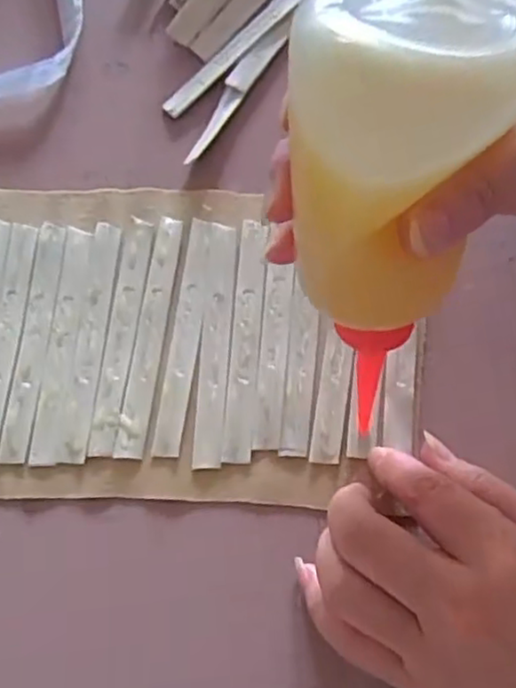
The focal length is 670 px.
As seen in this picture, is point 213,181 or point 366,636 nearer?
point 366,636

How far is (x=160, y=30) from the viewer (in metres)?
0.369

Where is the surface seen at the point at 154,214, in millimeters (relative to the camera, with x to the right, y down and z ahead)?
(-49, -63, 338)

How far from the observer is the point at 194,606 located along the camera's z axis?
280 mm

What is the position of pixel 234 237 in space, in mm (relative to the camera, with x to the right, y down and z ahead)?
(-9, -51, 328)

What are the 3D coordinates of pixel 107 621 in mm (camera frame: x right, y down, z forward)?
(-61, 116, 283)

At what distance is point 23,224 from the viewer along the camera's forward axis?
0.344 meters

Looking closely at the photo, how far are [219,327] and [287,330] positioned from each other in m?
0.031

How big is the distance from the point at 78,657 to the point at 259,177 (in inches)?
9.12

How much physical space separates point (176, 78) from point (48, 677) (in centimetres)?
29.1

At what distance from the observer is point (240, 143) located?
34.2 cm

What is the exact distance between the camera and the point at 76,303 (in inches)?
12.88

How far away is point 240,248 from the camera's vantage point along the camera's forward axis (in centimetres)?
32.8

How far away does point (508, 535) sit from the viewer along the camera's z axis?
0.216 meters

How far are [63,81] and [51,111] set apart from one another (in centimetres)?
1.9

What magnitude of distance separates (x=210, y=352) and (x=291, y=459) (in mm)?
62

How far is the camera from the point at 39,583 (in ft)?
0.955

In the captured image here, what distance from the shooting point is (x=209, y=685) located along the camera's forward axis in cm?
26.8

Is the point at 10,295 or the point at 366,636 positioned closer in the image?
the point at 366,636

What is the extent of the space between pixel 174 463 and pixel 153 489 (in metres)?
0.014
